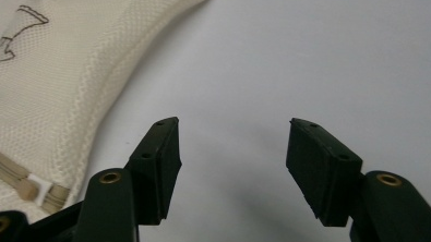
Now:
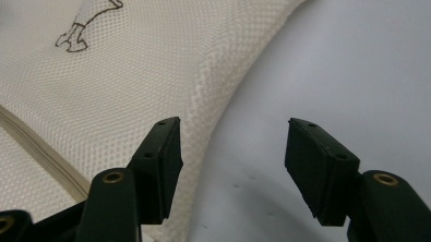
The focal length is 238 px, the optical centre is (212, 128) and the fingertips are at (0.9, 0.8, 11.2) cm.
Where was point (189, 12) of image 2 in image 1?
[100, 21]
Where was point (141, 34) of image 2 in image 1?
[63, 42]
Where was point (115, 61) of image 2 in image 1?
[38, 65]
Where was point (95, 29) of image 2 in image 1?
[22, 41]
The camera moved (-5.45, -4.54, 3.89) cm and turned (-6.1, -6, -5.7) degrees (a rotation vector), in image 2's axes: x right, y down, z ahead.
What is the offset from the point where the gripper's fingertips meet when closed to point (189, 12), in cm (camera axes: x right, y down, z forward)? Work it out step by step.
In image 1: (100, 21)
Lens distortion: small
Without the rotation = (100, 21) rotated by (6.1, 6, 5.7) degrees = (136, -16)
Disparity in x = 136 - 189 = -53 px
Pixels from centre = 136 - 212 = -76 px
Depth = (focal length × move right - pixels from centre × move ahead) / disparity = (238 × (-5.45) - (-76) × 3.89) / (-53) = (-1297.1 - (-295.64)) / (-53) = -1001.46 / (-53) = 18.9 cm
Right of the camera = (x - centre x) × depth / focal length = (189 - 212) × 18.9 / 238 = -1.8 cm
Down from the camera = (y - centre y) × depth / focal length = (12 - 128) × 18.9 / 238 = -9.2 cm
Offset = (right, down, depth) - fingertips = (-1.8, -9.2, 18.9) - (0.9, 0.8, 11.2) = (-2.7, -10.0, 7.7) cm
Between the fingers? no
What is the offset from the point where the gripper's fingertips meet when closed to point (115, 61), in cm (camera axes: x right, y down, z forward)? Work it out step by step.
In image 1: (38, 65)
Lens distortion: small
Without the rotation = (38, 65) rotated by (6.1, 6, 5.7) degrees = (76, 27)
Disparity in x = 76 - 115 = -39 px
Pixels from centre = 76 - 212 = -136 px
Depth = (focal length × move right - pixels from centre × move ahead) / disparity = (238 × (-5.45) - (-136) × 3.89) / (-39) = (-1297.1 - (-529.04)) / (-39) = -768.06 / (-39) = 19.7 cm
Right of the camera = (x - centre x) × depth / focal length = (115 - 212) × 19.7 / 238 = -8.0 cm
Down from the camera = (y - centre y) × depth / focal length = (61 - 128) × 19.7 / 238 = -5.5 cm
Offset = (right, down, depth) - fingertips = (-8.0, -5.5, 19.7) - (0.9, 0.8, 11.2) = (-8.9, -6.3, 8.5) cm
Between the fingers? no
